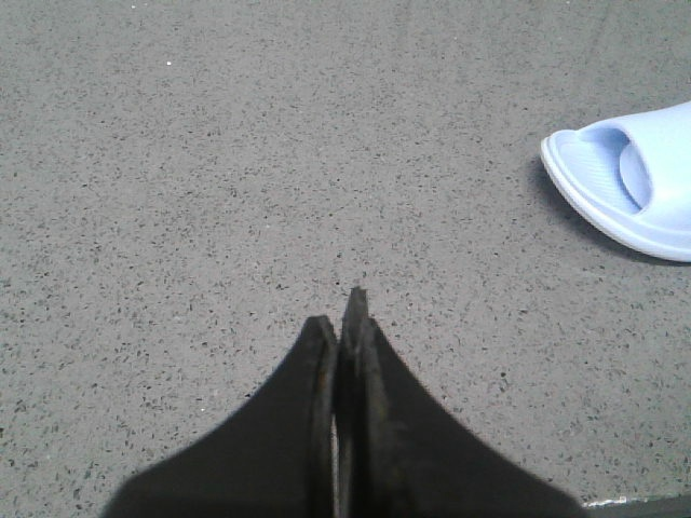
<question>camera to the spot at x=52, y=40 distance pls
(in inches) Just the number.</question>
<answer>18</answer>
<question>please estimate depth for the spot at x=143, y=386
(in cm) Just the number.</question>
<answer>26</answer>
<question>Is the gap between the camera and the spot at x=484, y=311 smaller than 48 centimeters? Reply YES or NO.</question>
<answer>YES</answer>
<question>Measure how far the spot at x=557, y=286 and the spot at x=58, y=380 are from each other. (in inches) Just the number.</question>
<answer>11</answer>
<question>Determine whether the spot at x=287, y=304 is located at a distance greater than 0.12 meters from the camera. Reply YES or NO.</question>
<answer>YES</answer>
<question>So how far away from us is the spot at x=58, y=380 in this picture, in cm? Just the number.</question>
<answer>26</answer>
